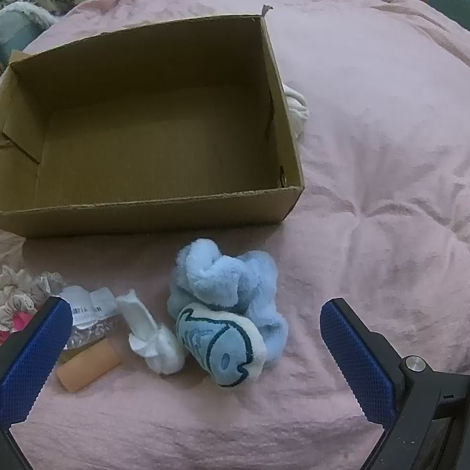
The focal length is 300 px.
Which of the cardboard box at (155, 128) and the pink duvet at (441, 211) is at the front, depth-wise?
The pink duvet

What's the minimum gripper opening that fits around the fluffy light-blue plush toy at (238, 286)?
0.06 meters

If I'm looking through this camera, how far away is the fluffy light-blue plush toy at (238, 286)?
0.18 meters

